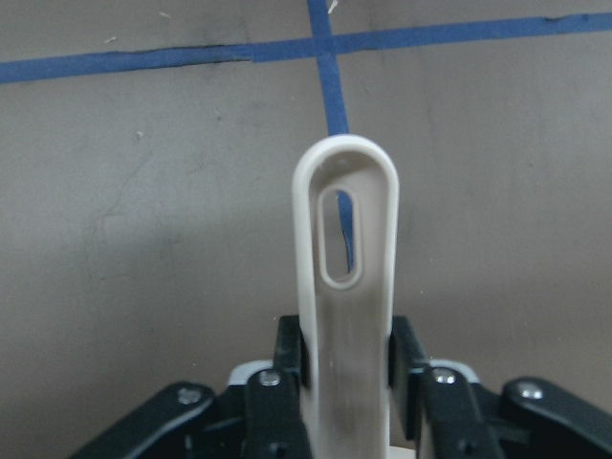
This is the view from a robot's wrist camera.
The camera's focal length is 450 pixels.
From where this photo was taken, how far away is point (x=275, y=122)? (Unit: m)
0.22 metres

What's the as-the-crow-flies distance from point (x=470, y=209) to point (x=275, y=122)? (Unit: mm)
111 millimetres

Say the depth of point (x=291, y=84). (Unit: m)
0.23 metres

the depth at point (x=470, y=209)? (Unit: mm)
234 millimetres

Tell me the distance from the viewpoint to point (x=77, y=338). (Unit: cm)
21 centimetres

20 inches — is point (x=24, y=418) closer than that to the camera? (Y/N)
Y

